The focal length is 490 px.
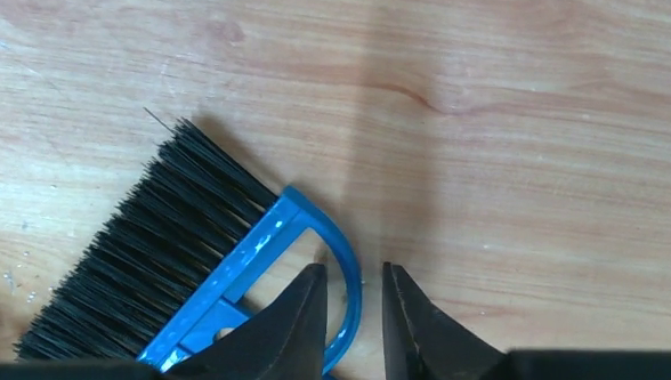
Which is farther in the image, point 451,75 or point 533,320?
point 533,320

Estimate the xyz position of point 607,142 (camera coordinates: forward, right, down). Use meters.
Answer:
(0.132, 0.075, -0.013)

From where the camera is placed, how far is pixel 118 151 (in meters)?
0.140

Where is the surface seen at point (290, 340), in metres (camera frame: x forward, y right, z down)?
(0.087, -0.008, 0.027)

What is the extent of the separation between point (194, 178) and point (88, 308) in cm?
5.7

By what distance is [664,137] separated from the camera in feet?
0.430

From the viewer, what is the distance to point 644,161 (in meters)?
0.134

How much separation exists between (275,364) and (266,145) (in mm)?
75

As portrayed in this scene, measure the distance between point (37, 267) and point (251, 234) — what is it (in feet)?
0.232

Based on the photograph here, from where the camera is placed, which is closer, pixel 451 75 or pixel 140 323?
pixel 451 75

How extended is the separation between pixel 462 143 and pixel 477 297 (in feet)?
0.165

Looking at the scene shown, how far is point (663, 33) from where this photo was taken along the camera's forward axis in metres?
0.122

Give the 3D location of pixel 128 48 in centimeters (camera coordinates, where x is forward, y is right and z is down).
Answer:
(13.0, -5.3, -3.6)

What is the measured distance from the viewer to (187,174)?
140 mm

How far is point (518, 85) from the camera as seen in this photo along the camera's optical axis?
128 mm

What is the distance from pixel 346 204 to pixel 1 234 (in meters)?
0.105

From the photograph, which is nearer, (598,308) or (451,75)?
(451,75)

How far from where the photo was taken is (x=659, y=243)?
14.2cm

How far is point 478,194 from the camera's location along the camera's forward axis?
13.9cm

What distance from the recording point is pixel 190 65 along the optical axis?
131mm
